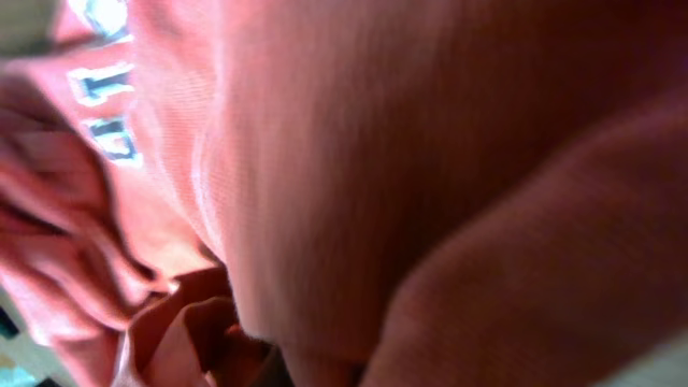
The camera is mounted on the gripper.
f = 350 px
[INFO] point [298, 89] distance to camera: 7.9 centimeters
[INFO] point [409, 51] observed depth: 7.1 centimeters
[INFO] point [477, 170] z distance from camera: 7.1 centimeters
[INFO] point [507, 48] distance from lens: 6.7 centimeters
[INFO] depth at point [395, 83]: 7.2 centimeters
[INFO] measured depth of point [246, 274]: 8.8 centimeters
[INFO] point [548, 286] depth (from camera): 5.7 centimeters
